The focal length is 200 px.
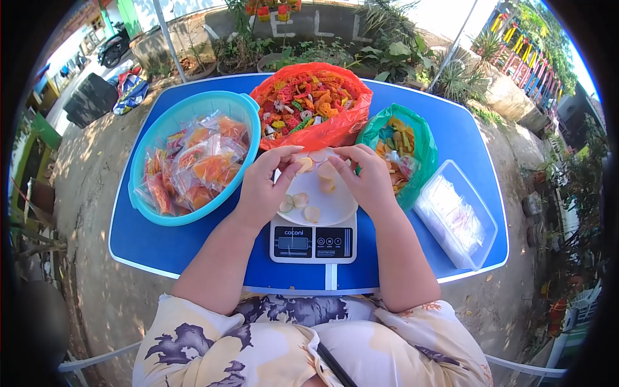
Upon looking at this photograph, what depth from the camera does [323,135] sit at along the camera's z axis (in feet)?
1.195

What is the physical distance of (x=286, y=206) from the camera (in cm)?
35.0

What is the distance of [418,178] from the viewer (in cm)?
38.4

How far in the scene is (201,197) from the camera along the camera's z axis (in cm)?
31.3

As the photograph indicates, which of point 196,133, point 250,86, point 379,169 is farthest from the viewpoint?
point 250,86

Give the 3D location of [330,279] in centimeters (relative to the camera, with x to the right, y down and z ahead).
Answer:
(3.5, 14.3, 35.3)

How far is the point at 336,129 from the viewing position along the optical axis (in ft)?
1.196

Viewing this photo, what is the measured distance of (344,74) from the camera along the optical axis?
418 millimetres

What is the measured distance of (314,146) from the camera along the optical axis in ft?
1.234

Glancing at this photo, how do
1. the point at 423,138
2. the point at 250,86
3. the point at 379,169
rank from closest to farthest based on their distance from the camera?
1. the point at 379,169
2. the point at 423,138
3. the point at 250,86

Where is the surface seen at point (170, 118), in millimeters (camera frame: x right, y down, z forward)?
(-343, -206, 358)

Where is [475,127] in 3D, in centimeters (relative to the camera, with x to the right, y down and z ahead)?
(63.5, -29.2, 53.1)

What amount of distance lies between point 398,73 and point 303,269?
5.472 ft

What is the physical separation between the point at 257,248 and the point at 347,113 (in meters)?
0.315

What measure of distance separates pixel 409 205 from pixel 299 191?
0.233m

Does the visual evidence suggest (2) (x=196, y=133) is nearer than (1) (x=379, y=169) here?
No

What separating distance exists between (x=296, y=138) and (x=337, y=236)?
0.661 ft

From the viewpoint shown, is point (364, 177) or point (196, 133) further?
point (196, 133)

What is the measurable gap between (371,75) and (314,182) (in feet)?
5.623

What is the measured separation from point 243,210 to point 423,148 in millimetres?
392

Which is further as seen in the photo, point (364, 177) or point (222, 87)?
point (222, 87)

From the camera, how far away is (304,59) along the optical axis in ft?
3.443

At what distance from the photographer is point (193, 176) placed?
1.012 feet
